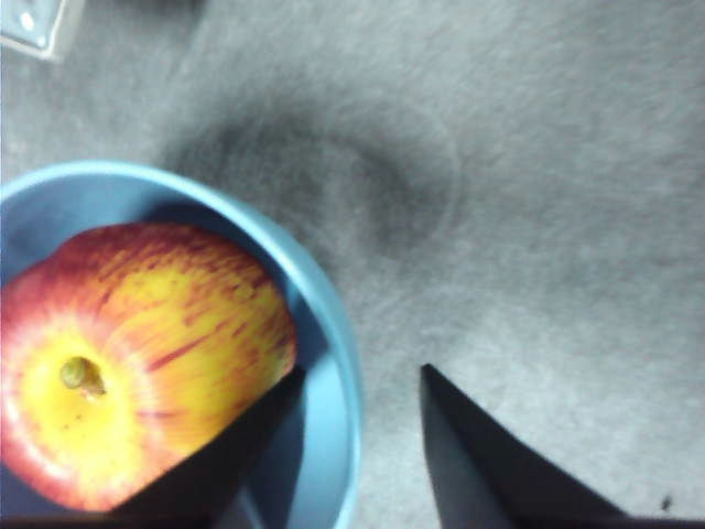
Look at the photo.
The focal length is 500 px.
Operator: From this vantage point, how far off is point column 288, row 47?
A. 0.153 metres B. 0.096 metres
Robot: A. 0.153 metres
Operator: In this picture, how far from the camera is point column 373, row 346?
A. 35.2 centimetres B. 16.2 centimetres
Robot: B. 16.2 centimetres
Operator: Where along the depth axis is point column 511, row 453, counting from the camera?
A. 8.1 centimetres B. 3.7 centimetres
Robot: A. 8.1 centimetres
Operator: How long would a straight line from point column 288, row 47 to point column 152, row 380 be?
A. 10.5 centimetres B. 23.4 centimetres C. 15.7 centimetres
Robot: A. 10.5 centimetres
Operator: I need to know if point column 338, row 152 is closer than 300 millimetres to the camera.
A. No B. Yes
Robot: B. Yes
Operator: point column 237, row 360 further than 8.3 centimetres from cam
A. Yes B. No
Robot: A. Yes
